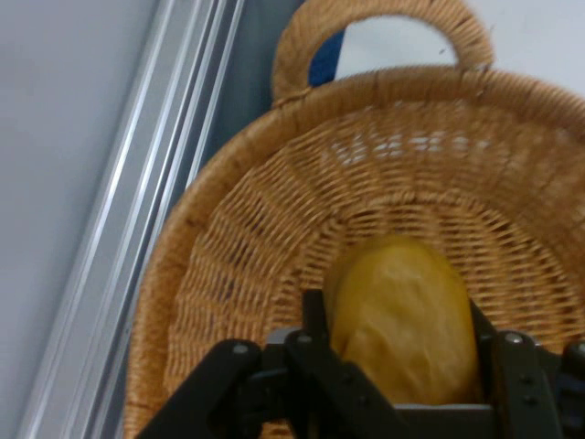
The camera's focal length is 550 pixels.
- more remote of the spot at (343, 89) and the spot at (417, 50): the spot at (417, 50)
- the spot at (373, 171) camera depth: 317 mm
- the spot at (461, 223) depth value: 319 mm
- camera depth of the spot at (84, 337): 333 mm
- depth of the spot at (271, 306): 318 mm
